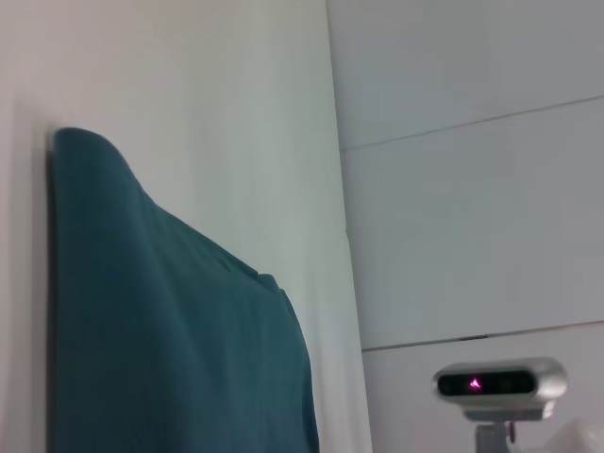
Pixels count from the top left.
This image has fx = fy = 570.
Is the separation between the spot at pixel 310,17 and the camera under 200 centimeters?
yes
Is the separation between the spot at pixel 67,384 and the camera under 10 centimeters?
no
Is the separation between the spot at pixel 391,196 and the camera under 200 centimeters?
yes
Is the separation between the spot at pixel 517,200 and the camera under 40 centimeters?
no
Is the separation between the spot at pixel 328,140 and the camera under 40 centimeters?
no
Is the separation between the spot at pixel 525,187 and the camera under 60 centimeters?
no
